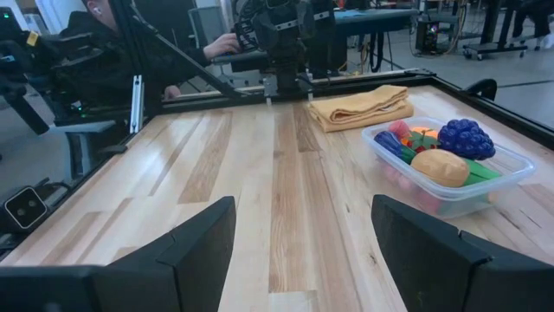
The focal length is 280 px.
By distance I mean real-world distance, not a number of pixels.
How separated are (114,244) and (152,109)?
48.6 cm

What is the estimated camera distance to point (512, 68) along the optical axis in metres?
3.368

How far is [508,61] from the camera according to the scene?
363.0 cm

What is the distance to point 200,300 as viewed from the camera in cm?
7.1

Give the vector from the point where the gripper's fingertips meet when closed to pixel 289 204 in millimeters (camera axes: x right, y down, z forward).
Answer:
(5, 42, 254)

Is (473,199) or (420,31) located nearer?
(473,199)

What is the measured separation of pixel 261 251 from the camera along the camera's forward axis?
30.0 centimetres

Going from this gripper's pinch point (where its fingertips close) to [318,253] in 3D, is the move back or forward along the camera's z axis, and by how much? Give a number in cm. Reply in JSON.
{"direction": "forward", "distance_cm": 18.0}

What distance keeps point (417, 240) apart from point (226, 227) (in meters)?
0.056

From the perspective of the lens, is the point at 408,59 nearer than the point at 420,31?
Yes

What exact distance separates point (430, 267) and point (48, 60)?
0.885 m

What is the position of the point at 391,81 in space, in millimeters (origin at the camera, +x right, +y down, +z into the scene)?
(299, -201, 732)

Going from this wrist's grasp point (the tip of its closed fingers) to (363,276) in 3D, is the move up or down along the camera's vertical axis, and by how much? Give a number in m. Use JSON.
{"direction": "down", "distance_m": 0.091}

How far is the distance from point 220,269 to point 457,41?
5.468 m

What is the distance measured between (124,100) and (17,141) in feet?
9.907

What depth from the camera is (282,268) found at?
278 mm

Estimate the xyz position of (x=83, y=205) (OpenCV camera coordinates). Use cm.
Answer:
(-28.7, 7.1, 41.3)

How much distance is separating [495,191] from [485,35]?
16.883ft

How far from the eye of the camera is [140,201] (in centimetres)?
40.7

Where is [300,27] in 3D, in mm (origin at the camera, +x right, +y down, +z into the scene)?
(42, -233, 501)

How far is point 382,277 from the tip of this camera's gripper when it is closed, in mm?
193

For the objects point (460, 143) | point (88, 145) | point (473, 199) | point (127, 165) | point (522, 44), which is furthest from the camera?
point (522, 44)

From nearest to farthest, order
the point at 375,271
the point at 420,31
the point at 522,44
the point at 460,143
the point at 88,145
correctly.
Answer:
the point at 375,271
the point at 460,143
the point at 88,145
the point at 522,44
the point at 420,31

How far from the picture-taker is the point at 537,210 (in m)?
0.305

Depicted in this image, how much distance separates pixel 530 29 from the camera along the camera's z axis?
3.995 m

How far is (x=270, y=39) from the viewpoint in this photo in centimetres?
52.0

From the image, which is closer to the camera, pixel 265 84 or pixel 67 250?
pixel 67 250
